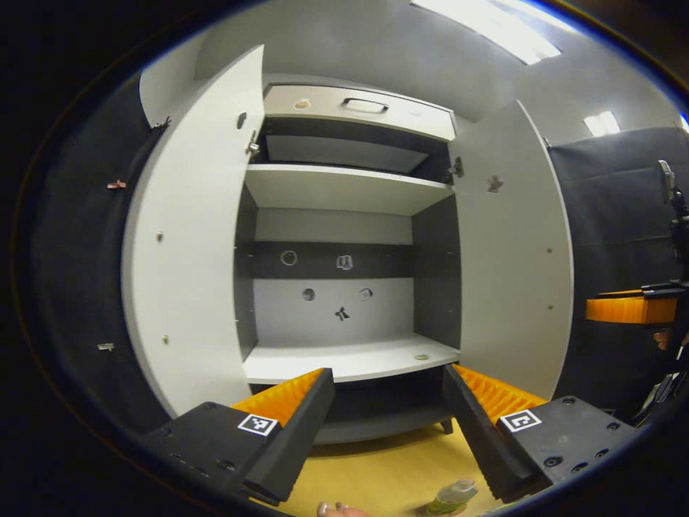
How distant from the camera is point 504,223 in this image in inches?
13.46

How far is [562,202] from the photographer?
0.719 ft

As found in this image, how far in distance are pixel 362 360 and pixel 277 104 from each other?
70.9cm

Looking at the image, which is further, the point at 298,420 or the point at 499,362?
the point at 499,362

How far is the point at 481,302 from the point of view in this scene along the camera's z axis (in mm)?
395

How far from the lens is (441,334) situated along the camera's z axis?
548mm

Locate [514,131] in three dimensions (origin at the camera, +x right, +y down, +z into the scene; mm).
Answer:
(307, -284, 284)

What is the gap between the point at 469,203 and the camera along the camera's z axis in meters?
0.44

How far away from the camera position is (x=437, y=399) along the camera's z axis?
49.9 centimetres

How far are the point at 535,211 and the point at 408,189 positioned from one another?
31.3 cm

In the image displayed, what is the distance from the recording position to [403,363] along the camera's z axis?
430mm

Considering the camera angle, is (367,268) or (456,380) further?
(367,268)

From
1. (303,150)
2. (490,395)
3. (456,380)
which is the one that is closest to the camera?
(490,395)

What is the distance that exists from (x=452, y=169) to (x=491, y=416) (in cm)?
57.2

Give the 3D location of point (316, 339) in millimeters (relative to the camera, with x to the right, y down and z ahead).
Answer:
(-91, 270, 643)

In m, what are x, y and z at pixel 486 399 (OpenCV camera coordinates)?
(0.068, 0.083, 0.079)

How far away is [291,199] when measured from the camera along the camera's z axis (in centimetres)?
60.1

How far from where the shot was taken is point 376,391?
1.960ft

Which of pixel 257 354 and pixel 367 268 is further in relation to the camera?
pixel 367 268

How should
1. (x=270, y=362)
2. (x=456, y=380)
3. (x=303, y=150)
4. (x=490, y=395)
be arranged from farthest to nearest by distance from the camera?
(x=303, y=150)
(x=270, y=362)
(x=456, y=380)
(x=490, y=395)

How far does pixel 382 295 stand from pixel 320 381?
22.88 inches

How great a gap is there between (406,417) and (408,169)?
839 millimetres

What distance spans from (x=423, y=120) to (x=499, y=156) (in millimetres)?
258
